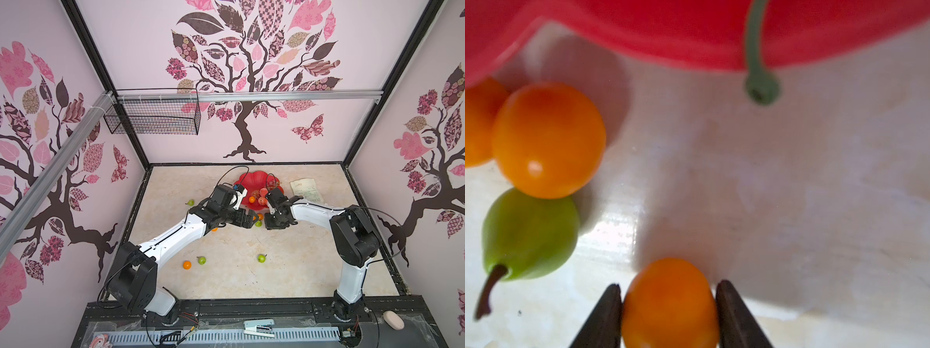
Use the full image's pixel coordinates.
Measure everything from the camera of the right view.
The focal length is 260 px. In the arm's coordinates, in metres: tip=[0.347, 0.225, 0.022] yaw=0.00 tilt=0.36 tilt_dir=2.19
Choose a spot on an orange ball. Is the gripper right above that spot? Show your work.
Orange ball: pixel (669, 323)
Spot straight below the gripper: (665, 296)
Gap right in the picture ≈ 0.004 m
Gap up in the picture ≈ 0.005 m, ignoring height (the point only appears below the landing spot because of the viewpoint)
Picture right, in the arm's axes = (cos(yaw), sin(yaw)) = (cos(0.00), sin(0.00)) = (1.000, 0.000)
Picture up, in the arm's axes = (-sin(yaw), cos(yaw)) = (0.000, 1.000)
Move = gap right · picture right + gap up · picture up = 0.004 · (1.000, 0.000) + 0.005 · (0.000, 1.000) = (0.004, 0.005) m
Goal = tip + move = (0.347, 0.225) + (0.004, 0.005) = (0.351, 0.230) m
Distance to move = √(0.004² + 0.005²) = 0.006 m
Lined up (within 0.02 m)? 0.006 < 0.02, so yes
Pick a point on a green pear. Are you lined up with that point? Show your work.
Green pear: pixel (528, 236)
Spot straight below the gripper: (665, 296)
Gap right in the picture ≈ -0.039 m
Gap up in the picture ≈ 0.027 m
Picture right, in the arm's axes = (cos(yaw), sin(yaw)) = (cos(0.00), sin(0.00)) = (1.000, 0.000)
Picture up, in the arm's axes = (-sin(yaw), cos(yaw)) = (0.000, 1.000)
Move = gap right · picture right + gap up · picture up = -0.039 · (1.000, 0.000) + 0.027 · (0.000, 1.000) = (-0.039, 0.027) m
Goal = tip + move = (0.347, 0.225) + (-0.039, 0.027) = (0.308, 0.252) m
Distance to move = √((-0.039)² + 0.027²) = 0.047 m
Lined up (within 0.02 m)? 0.047 ≥ 0.02, so no
